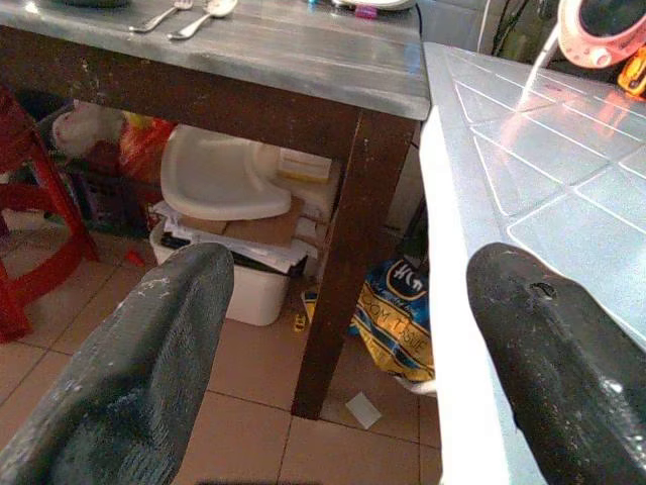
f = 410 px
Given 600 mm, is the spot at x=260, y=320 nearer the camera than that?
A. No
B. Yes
A
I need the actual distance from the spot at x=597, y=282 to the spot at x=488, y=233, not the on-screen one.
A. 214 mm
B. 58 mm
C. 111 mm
B
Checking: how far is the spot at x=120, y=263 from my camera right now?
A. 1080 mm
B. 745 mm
A
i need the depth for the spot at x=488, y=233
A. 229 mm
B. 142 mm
A
